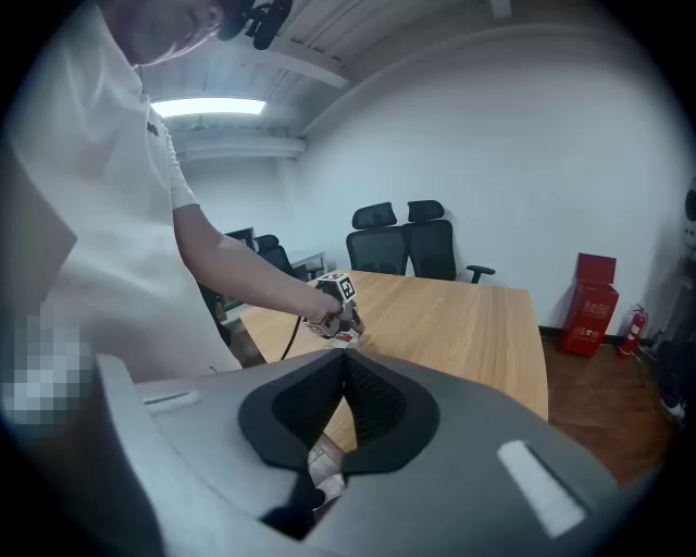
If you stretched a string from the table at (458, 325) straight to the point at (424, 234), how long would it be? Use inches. Around 30.7 in.
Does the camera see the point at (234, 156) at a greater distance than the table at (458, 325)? Yes.
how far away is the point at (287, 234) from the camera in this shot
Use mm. About 2149 mm from the camera.
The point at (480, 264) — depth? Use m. Somewhere near 0.999 m.
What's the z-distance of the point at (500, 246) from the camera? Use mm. Close to 856 mm.
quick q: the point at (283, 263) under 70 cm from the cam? No.
